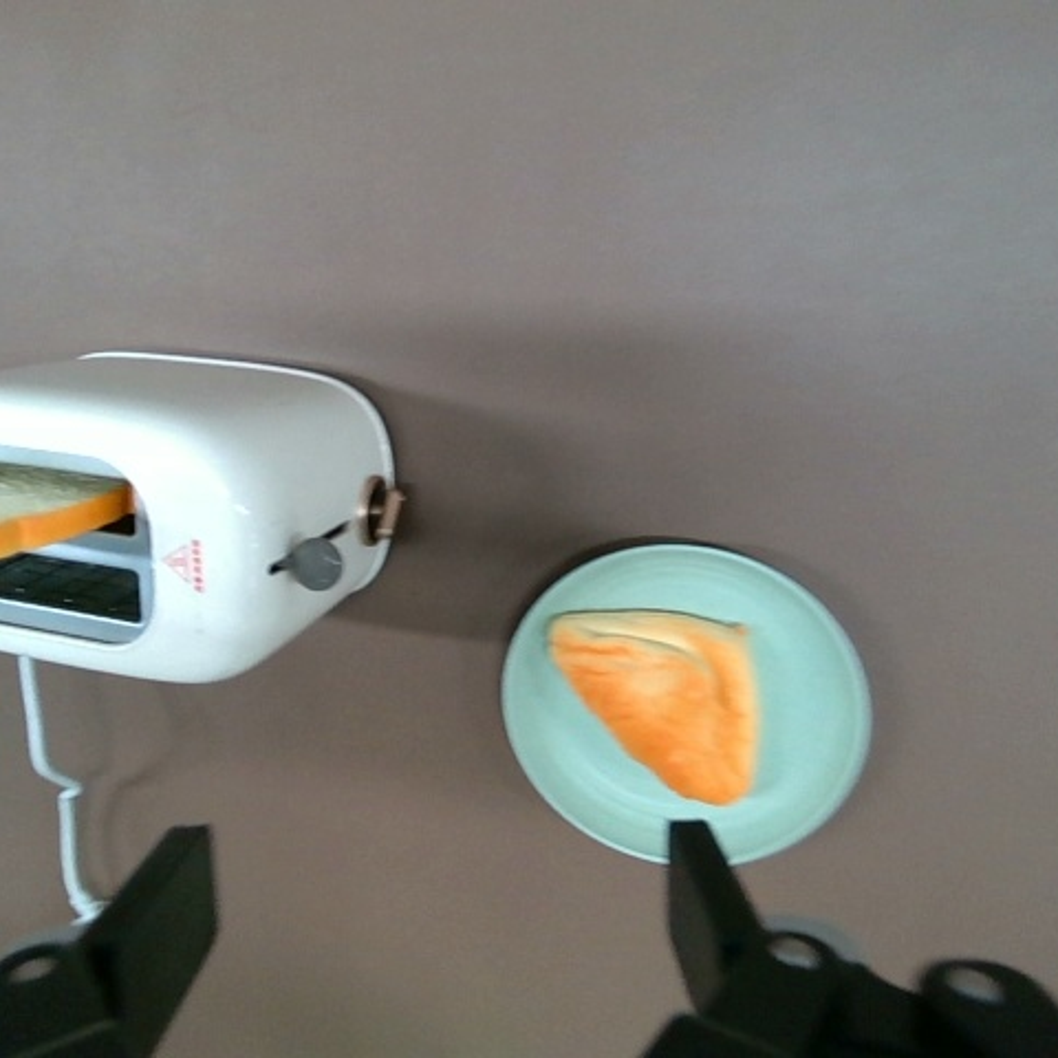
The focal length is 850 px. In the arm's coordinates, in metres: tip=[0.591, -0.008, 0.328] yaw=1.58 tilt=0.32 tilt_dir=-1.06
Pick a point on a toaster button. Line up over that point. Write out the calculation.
Toaster button: at (314, 565)
Going straight down, the gripper lands at: (654, 461)
Gap right in the image ≈ -0.131 m
Gap up in the image ≈ -0.022 m
Image right, in the arm's axes = (cos(yaw), sin(yaw)) = (cos(1.58), sin(1.58)) = (-0.009, 1.000)
Image up, in the arm's axes = (-sin(yaw), cos(yaw)) = (-1.000, -0.009)
Move = gap right × image right + gap up × image up = -0.131 × (-0.009, 1.000) + (-0.022) × (-1.000, -0.009) = (0.023, -0.131) m
New position = tip + move = (0.591, -0.008) + (0.023, -0.131) = (0.614, -0.139) m
Distance to move = √(0.023² + (-0.131)²) = 0.133 m
Already lined up (within 0.02 m)? 0.133 ≥ 0.02, so no
